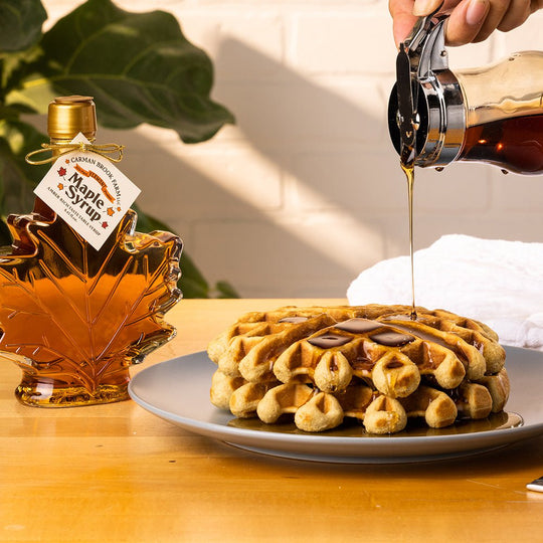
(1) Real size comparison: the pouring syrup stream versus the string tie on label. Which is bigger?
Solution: The pouring syrup stream.
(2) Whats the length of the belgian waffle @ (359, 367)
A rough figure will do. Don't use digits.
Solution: Six inches.
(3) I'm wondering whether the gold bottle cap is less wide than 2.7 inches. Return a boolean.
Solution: True
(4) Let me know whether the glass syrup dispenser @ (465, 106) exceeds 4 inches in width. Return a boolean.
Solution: False
